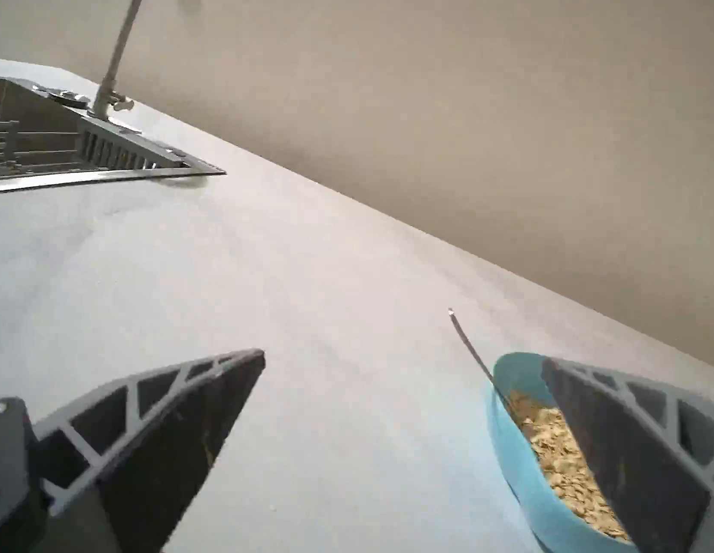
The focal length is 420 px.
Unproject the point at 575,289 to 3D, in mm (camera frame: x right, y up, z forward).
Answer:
(590, -41, 1065)

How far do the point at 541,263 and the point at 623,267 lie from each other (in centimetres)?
21.9

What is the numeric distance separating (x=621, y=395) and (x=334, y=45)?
1150 millimetres

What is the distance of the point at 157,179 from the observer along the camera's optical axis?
0.618m

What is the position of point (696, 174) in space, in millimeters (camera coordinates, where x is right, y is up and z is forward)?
(869, 255, 908)

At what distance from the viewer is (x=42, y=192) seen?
43.6 centimetres

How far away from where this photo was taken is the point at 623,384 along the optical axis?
82 mm

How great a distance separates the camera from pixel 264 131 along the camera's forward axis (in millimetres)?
1145

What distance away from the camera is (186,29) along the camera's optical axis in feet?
3.642

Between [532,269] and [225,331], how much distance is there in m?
0.937

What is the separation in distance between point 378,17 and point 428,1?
13.1 centimetres

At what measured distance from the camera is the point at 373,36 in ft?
3.302

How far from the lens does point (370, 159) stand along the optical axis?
1098 mm

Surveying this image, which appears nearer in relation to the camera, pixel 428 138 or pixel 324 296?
pixel 324 296

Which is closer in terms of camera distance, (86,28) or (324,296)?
(324,296)

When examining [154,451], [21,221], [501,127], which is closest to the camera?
[154,451]

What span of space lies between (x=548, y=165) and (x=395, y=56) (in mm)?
484

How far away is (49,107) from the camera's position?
73.2 centimetres

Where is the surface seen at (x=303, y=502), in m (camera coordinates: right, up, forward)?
(-0.030, -0.121, 0.223)

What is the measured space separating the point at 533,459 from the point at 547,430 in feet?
0.399

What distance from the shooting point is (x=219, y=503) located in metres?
0.205

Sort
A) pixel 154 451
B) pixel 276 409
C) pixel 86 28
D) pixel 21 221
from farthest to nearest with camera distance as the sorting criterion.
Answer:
pixel 86 28, pixel 21 221, pixel 276 409, pixel 154 451

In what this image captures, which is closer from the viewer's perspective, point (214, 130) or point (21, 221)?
point (21, 221)
